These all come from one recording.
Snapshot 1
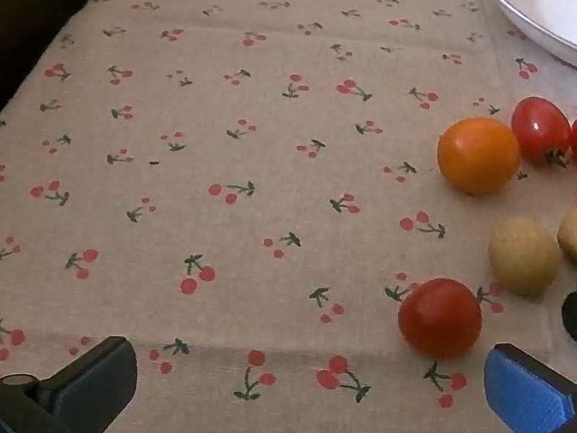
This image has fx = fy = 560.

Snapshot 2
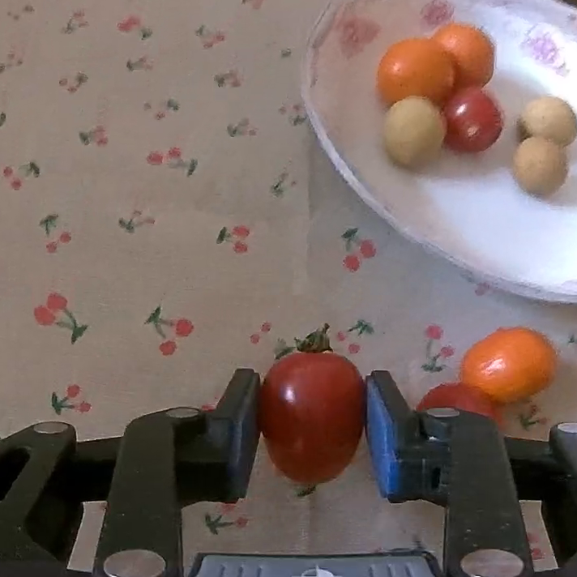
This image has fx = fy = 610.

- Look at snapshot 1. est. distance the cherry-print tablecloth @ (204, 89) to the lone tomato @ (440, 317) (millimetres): 170
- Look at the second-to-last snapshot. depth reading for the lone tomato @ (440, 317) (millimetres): 181
